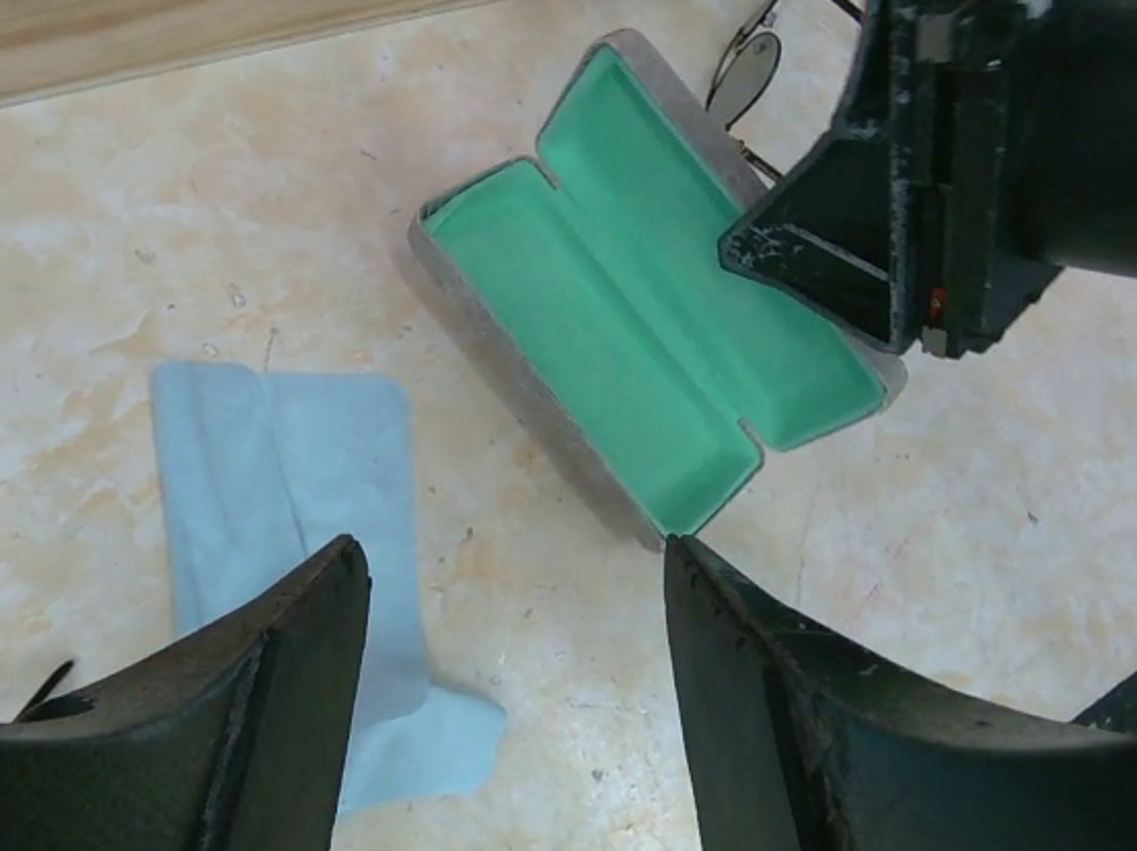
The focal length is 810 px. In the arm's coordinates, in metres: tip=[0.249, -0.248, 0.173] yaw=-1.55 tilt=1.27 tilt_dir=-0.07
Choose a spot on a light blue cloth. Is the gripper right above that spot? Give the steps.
Light blue cloth: pixel (280, 463)
Where the gripper would land: (407, 662)
Offset right in the image ≈ -0.052 m
Offset up in the image ≈ 0.071 m
Image right, in the arm's axes = (cos(yaw), sin(yaw)) = (cos(-1.55), sin(-1.55)) = (0.021, -1.000)
Image up, in the arm's axes = (-sin(yaw), cos(yaw)) = (1.000, 0.021)
Move = offset right × image right + offset up × image up = -0.052 × (0.021, -1.000) + 0.071 × (1.000, 0.021) = (0.070, 0.053) m
Target = tip + move = (0.249, -0.248) + (0.070, 0.053) = (0.319, -0.195) m
Length of the move = √(0.070² + 0.053²) = 0.088 m
Lined up (within 0.02 m)? 0.088 ≥ 0.02, so no
